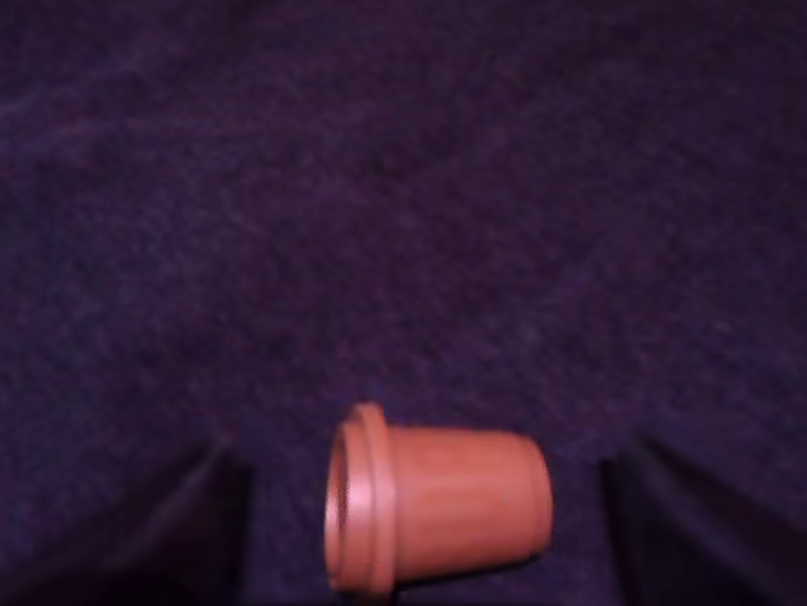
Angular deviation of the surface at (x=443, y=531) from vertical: 44 deg
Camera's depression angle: 51 deg
